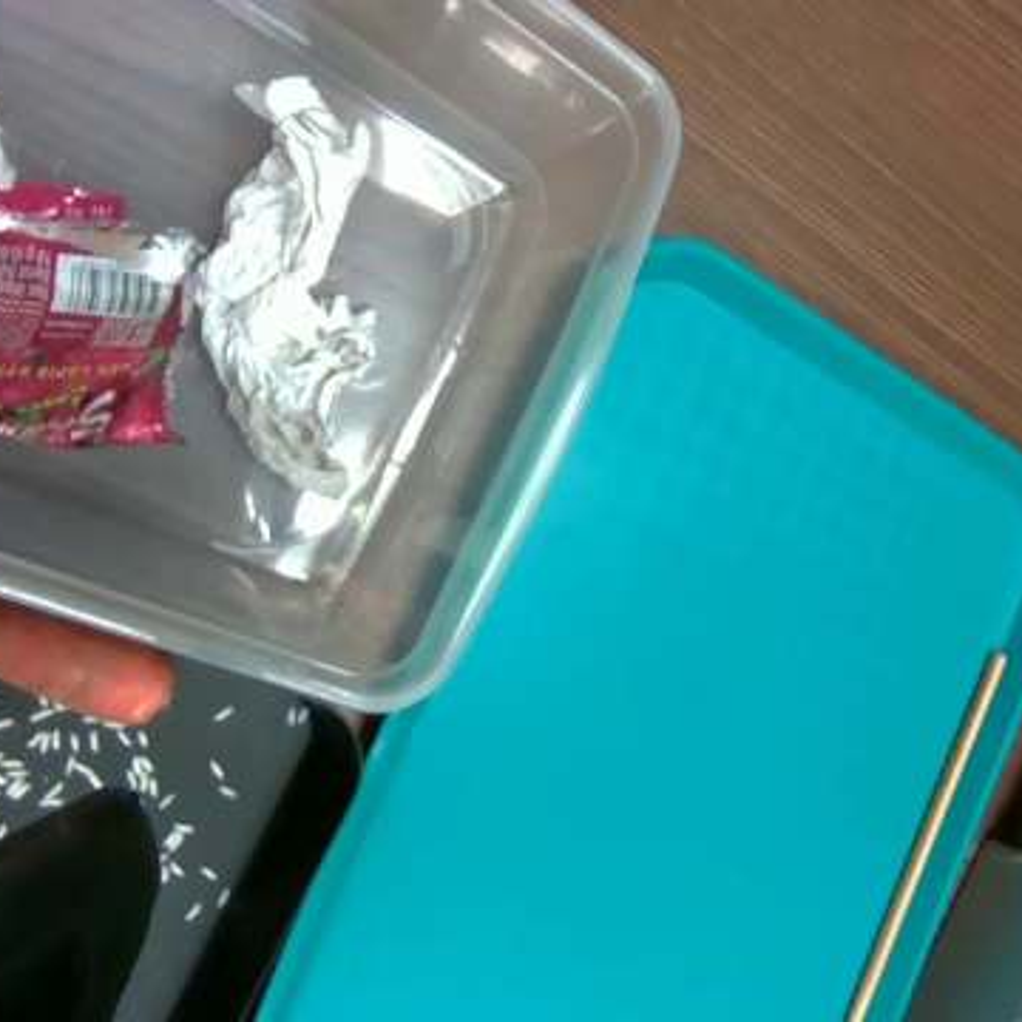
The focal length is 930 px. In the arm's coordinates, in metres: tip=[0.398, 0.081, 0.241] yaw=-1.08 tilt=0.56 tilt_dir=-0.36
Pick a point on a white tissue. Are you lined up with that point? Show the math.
White tissue: at (288, 339)
Going straight down, the gripper lands at: (285, 545)
Offset right in the image: about -0.002 m
Offset up in the image: about 0.067 m
Image right, in the arm's axes = (cos(yaw), sin(yaw)) = (cos(-1.08), sin(-1.08)) = (0.471, -0.882)
Image up, in the arm's axes = (-sin(yaw), cos(yaw)) = (0.882, 0.471)
Move = offset right * image right + offset up * image up = -0.002 * (0.471, -0.882) + 0.067 * (0.882, 0.471) = (0.058, 0.033) m
Target = tip + move = (0.398, 0.081) + (0.058, 0.033) = (0.456, 0.114) m
Distance to move = sqrt(0.058^2 + 0.033^2) = 0.067 m
Lined up (within 0.02 m)? 0.067 >= 0.02, so no
